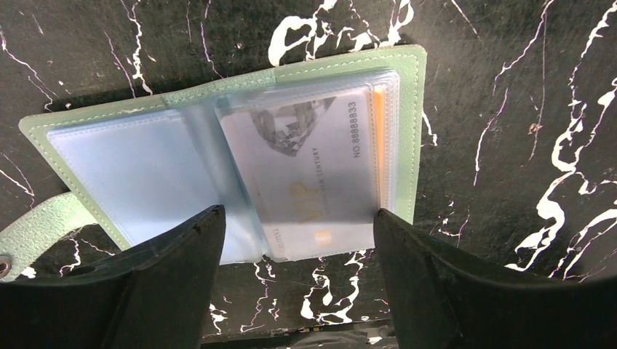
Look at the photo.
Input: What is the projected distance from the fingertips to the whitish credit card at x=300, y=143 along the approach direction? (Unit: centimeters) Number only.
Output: 0.8
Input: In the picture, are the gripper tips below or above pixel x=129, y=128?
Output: below
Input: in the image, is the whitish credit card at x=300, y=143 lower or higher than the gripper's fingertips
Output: higher
